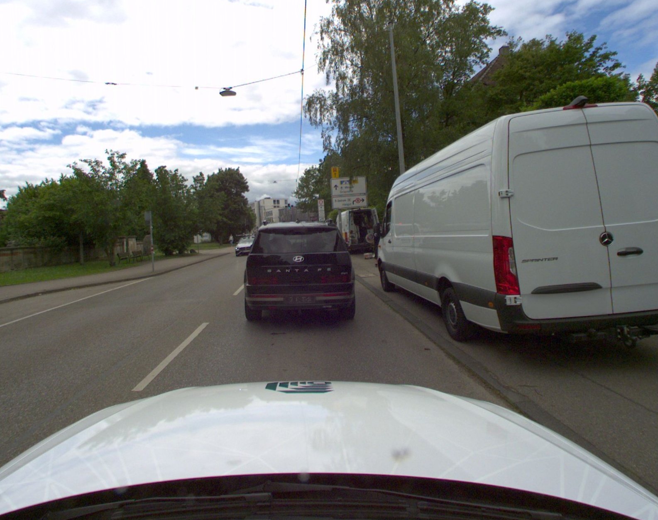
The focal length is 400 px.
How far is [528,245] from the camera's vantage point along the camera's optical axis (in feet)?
13.5

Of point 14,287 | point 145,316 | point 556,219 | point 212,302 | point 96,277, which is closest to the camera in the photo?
point 556,219

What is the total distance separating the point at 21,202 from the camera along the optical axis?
2683cm

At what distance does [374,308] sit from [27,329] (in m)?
6.62

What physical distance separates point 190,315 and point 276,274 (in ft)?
7.44

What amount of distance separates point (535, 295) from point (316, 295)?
10.1ft

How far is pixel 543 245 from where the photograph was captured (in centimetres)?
412

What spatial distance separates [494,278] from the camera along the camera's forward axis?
4.36 metres

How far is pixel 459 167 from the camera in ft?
16.3

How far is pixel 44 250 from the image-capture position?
24194 millimetres

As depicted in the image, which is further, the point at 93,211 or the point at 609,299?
the point at 93,211

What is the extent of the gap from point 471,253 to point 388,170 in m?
16.3

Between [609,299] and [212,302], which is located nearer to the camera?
[609,299]

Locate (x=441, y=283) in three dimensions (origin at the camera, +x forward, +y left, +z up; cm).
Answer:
(610, -161, -32)

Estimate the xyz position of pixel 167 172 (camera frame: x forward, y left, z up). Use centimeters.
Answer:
(2984, 1257, 675)

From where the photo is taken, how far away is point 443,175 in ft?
18.2

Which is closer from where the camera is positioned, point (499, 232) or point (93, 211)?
point (499, 232)

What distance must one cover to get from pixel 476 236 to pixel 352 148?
18289mm

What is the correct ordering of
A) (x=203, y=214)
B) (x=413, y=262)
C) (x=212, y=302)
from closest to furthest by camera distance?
(x=413, y=262) → (x=212, y=302) → (x=203, y=214)

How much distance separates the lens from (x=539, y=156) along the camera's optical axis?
4153mm

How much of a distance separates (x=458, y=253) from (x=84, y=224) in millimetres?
22425

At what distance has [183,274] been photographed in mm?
17670

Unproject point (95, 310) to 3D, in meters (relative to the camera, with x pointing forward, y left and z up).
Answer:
(8.96, 5.40, -1.15)
